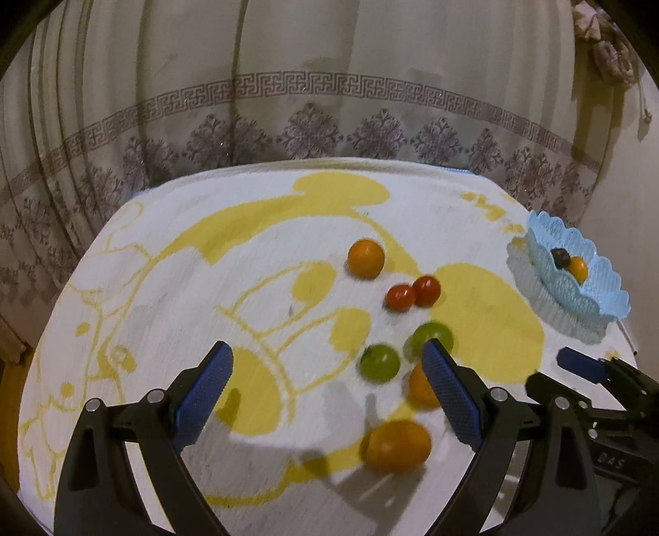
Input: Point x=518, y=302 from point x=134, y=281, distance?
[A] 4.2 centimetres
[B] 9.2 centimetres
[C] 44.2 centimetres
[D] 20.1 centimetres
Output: [C]
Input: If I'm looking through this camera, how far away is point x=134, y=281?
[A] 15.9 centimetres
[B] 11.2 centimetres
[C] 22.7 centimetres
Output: [C]
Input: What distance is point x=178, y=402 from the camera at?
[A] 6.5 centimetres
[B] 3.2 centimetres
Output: [A]
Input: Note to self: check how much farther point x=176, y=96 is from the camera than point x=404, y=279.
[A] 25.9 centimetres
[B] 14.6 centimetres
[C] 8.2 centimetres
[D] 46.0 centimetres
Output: [C]
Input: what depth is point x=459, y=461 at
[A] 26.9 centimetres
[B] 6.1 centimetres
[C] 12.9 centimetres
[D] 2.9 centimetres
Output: [C]
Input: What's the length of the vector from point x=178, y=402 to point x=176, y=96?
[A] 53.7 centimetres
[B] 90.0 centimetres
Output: [A]
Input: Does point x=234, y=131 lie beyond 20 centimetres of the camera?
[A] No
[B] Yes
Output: [B]
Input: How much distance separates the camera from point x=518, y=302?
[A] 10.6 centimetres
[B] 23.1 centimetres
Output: [B]
